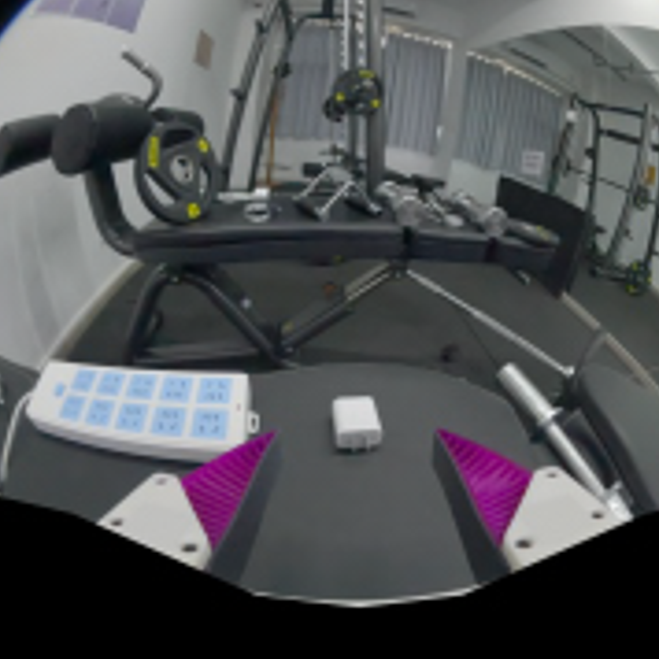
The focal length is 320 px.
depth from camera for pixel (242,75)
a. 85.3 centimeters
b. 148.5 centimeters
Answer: b
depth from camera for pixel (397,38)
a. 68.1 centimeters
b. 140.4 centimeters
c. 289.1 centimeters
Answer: c
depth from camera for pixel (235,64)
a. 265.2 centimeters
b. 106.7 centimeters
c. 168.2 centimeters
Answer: a
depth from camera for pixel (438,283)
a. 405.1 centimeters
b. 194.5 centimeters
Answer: b
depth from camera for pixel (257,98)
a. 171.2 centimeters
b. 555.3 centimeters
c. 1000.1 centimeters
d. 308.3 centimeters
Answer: d
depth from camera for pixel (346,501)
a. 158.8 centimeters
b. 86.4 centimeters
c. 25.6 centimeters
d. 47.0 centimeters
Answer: c
